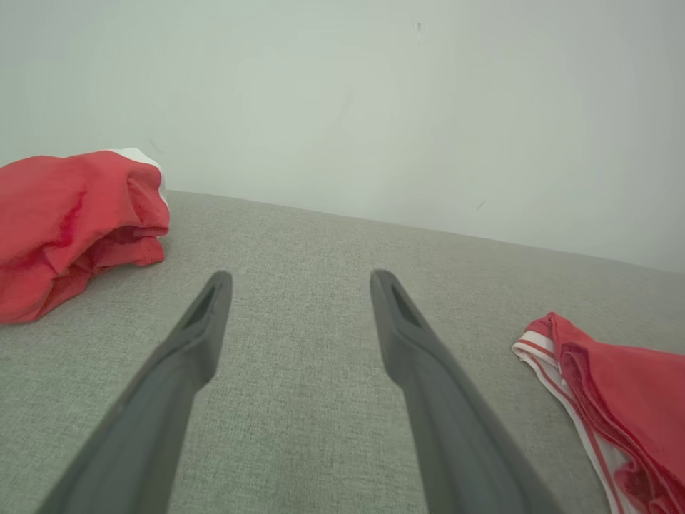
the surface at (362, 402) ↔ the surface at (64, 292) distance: 8.8 inches
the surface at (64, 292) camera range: 9.0 inches
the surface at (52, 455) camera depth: 6.1 inches
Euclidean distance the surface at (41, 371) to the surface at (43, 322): 1.8 inches
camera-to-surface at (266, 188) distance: 23.5 inches
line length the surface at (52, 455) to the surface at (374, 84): 21.7 inches
